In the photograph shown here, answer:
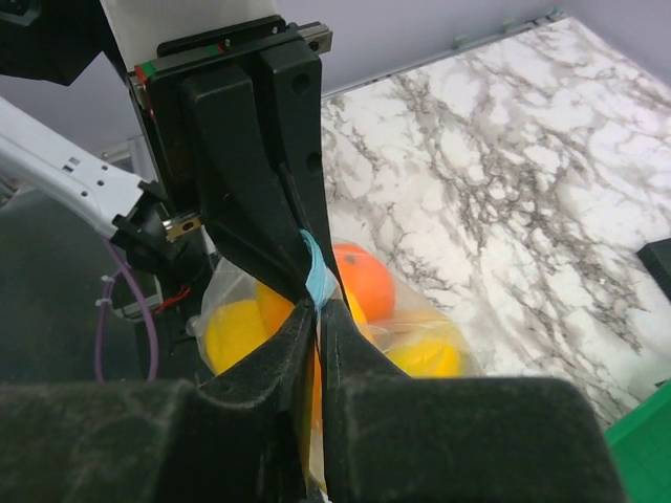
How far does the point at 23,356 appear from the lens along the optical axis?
0.512 metres

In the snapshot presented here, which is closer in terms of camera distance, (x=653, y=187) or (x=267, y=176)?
(x=267, y=176)

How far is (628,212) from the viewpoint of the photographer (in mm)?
539

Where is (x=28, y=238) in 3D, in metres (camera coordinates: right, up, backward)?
(-0.460, 0.024, -0.603)

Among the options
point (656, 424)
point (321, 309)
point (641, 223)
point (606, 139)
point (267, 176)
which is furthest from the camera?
point (606, 139)

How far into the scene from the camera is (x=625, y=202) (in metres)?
0.547

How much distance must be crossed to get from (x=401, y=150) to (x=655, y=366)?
42.0 centimetres

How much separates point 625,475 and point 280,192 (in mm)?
445

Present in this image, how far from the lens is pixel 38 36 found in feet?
0.641

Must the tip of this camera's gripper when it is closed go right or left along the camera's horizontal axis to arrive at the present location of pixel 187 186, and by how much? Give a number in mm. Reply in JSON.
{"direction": "left", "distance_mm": 65}

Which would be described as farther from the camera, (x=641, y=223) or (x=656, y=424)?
(x=641, y=223)

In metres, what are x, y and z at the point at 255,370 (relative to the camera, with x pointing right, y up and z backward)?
(-0.017, -0.023, -0.083)

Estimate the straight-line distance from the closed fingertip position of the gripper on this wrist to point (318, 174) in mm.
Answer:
59

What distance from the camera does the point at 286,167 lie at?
0.166m

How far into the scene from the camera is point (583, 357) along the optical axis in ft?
1.488

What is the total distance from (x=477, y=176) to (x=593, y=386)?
0.306 m

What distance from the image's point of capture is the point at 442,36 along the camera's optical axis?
75.7 centimetres

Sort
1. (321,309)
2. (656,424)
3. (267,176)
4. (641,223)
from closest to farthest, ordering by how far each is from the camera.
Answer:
1. (321,309)
2. (267,176)
3. (656,424)
4. (641,223)

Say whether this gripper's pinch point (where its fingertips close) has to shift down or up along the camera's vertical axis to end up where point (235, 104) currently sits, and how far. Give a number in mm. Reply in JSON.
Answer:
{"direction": "up", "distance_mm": 70}

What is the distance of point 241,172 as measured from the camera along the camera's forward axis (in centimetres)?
15.3

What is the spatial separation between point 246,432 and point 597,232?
1.957 feet

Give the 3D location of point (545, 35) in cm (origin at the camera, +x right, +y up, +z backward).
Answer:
(37.4, 39.7, -73.4)

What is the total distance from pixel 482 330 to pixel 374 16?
1.749 feet

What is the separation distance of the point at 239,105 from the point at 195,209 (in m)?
0.078

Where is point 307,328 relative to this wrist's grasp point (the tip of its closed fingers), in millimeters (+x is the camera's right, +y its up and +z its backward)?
(-3, -1, 37)

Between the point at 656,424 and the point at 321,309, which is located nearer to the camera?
the point at 321,309

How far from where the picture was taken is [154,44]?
135 millimetres
